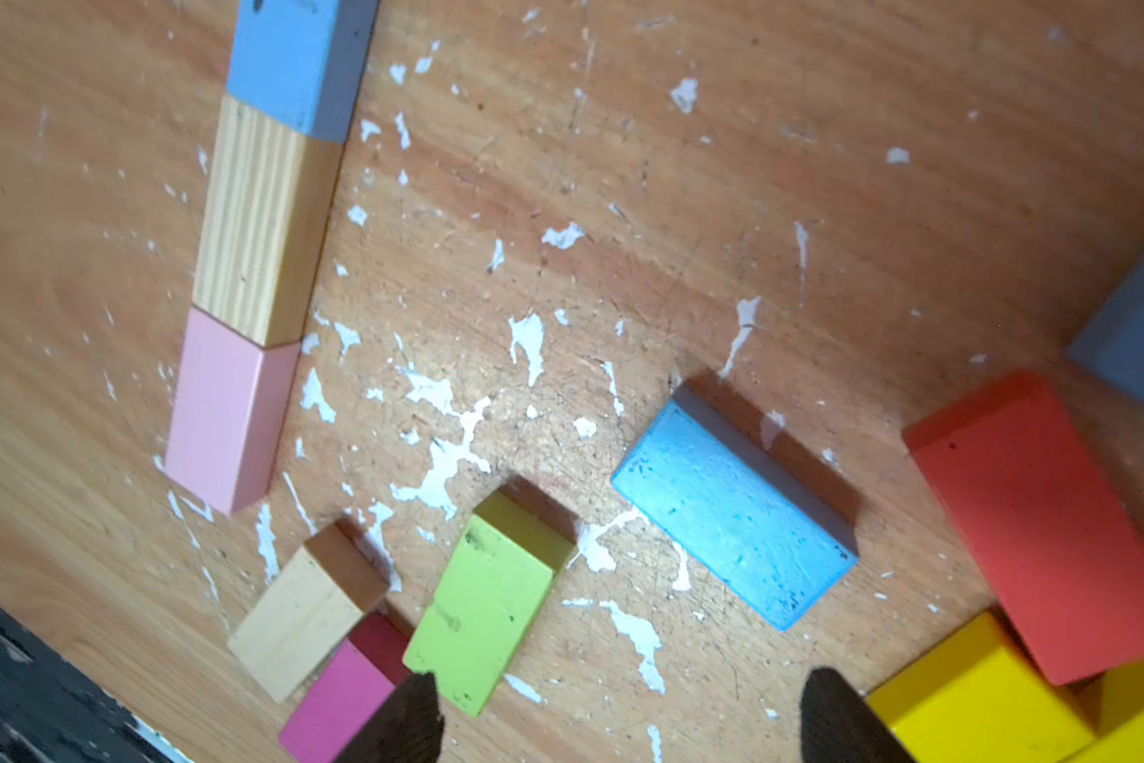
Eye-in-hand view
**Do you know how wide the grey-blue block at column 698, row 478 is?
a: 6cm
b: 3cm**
b

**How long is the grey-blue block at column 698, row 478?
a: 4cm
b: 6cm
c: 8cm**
b

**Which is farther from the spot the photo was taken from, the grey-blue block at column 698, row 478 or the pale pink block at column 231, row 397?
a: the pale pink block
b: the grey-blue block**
a

